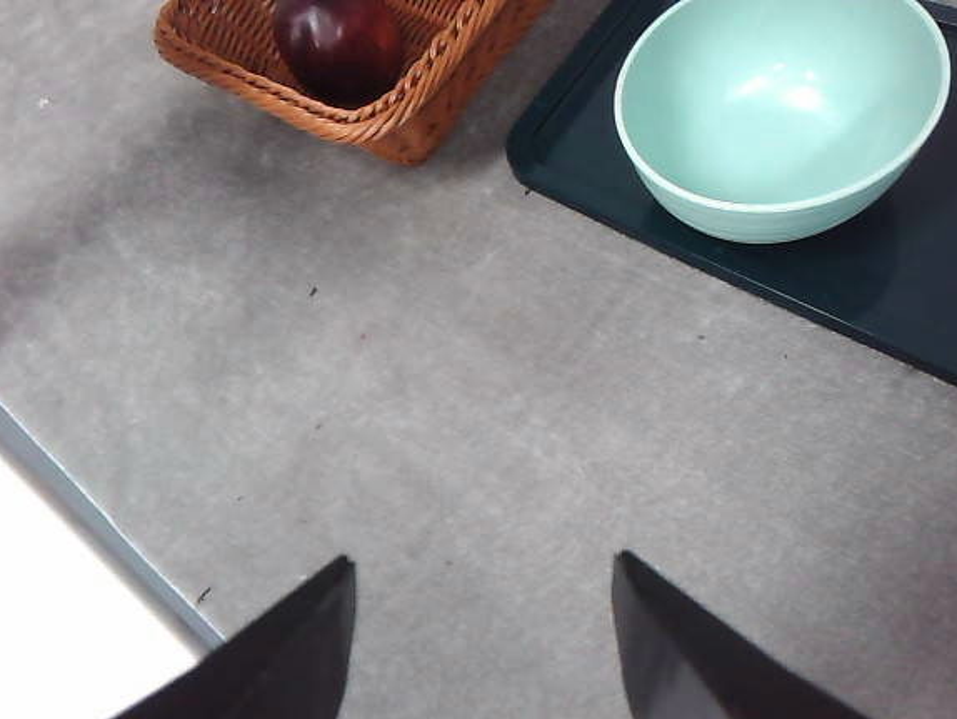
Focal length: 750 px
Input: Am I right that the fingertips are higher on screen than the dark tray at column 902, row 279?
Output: no
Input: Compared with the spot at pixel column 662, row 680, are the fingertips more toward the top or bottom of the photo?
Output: top
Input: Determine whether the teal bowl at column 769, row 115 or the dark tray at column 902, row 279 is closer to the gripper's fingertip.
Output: dark tray
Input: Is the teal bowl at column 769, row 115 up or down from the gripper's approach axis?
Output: up
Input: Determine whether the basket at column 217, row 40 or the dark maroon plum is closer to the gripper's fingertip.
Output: dark maroon plum
